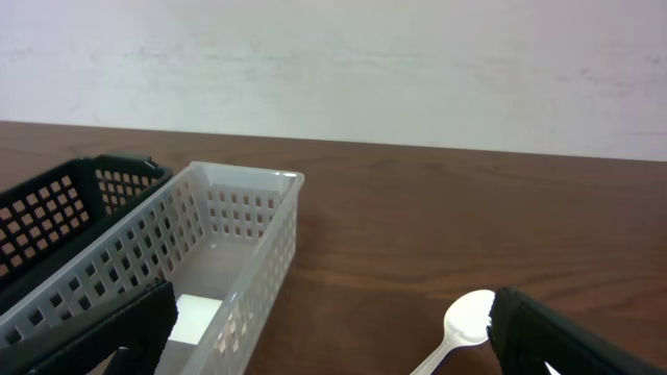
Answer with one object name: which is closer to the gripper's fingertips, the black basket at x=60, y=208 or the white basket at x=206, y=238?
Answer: The white basket
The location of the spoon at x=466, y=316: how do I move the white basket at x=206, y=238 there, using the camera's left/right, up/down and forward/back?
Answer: 255 millimeters to the right; 52 millimeters down; 94 millimeters back
